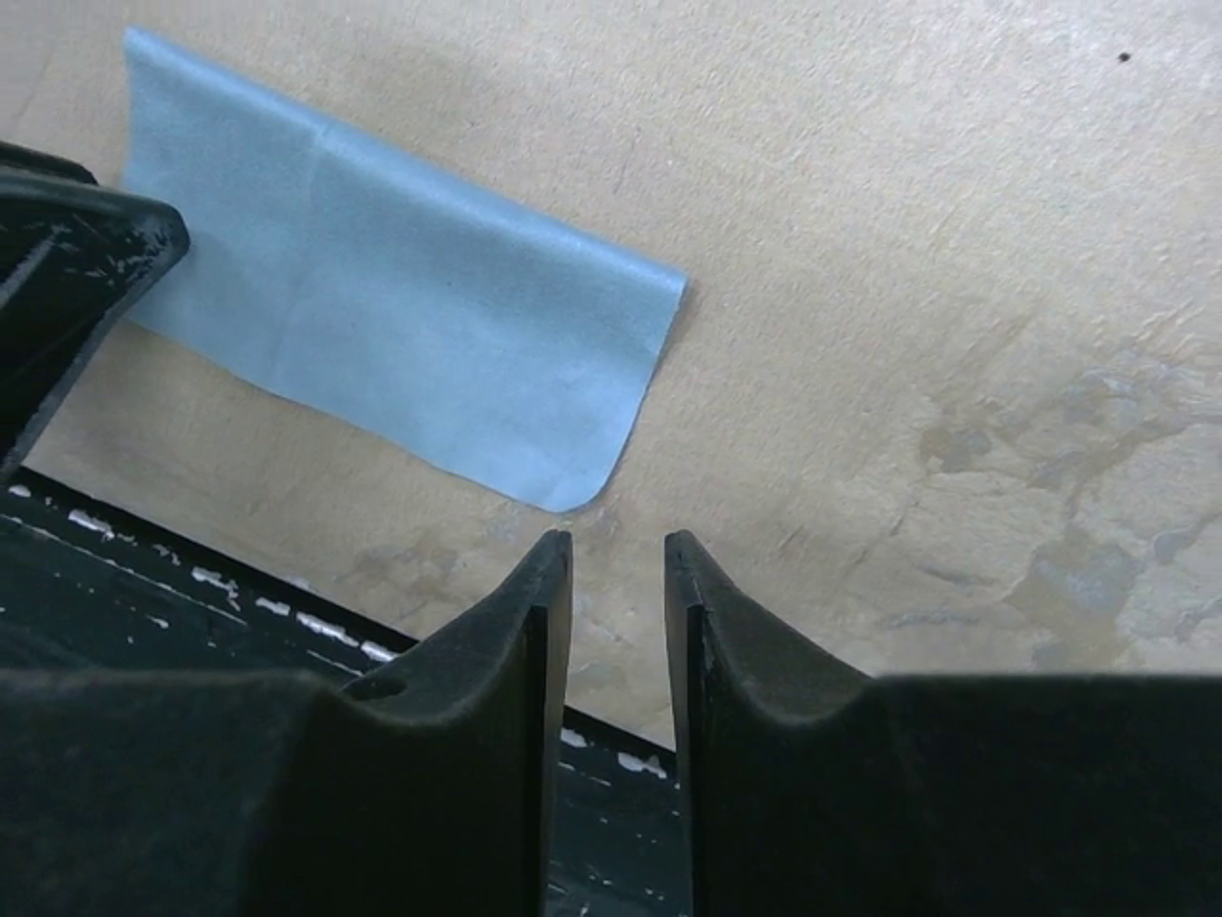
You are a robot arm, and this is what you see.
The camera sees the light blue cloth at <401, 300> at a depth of 7.2 in.
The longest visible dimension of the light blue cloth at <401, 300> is 5.5 in.
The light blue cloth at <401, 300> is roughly 2.6 in across.
